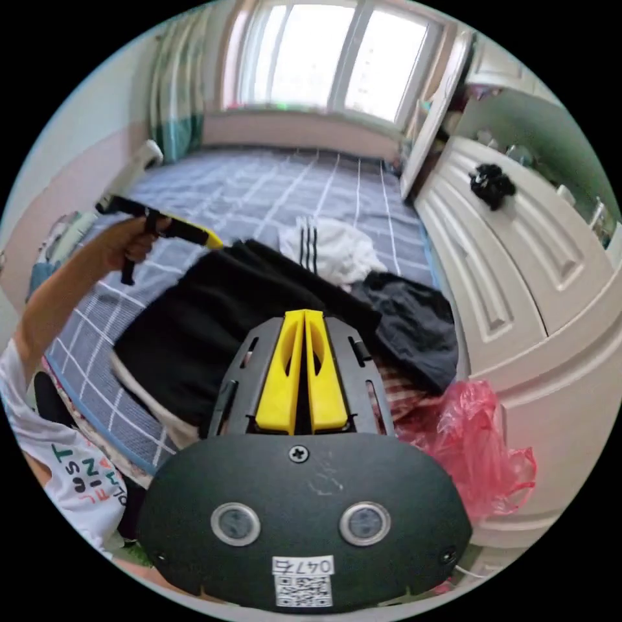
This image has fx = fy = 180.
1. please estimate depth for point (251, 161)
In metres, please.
1.03
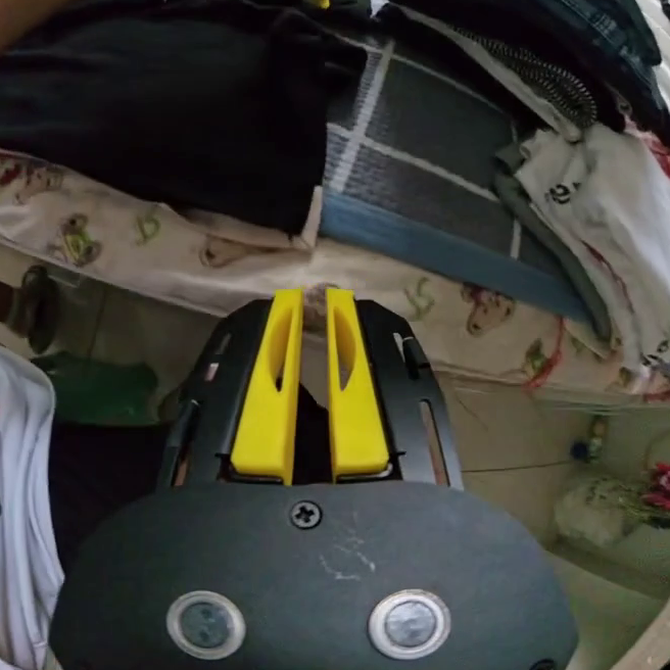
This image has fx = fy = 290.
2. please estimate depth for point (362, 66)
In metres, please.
0.24
